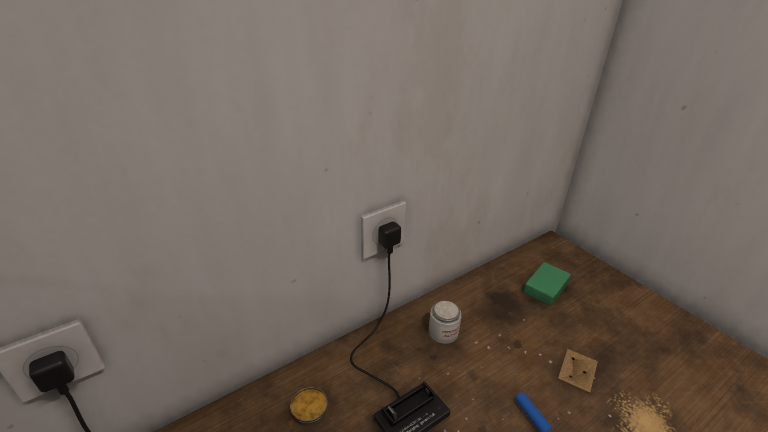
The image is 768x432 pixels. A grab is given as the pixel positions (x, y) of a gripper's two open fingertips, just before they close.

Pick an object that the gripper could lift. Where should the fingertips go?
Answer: [[423, 320], [465, 327]]

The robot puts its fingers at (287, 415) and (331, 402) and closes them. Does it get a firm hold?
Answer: Yes

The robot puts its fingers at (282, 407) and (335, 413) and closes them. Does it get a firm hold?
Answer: Yes

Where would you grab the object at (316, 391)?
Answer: [[284, 413], [334, 402]]

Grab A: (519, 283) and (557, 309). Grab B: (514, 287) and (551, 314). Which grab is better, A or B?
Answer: A

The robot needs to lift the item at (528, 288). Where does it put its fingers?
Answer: [[526, 278], [567, 296]]

